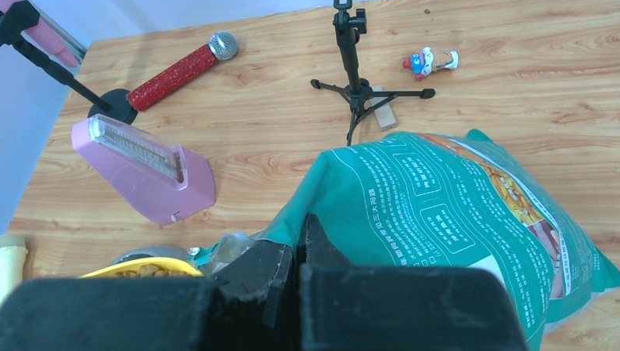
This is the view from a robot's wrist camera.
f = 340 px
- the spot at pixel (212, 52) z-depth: 626 mm
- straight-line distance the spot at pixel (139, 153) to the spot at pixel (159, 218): 132 mm
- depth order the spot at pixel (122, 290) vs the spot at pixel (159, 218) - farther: the spot at pixel (159, 218)
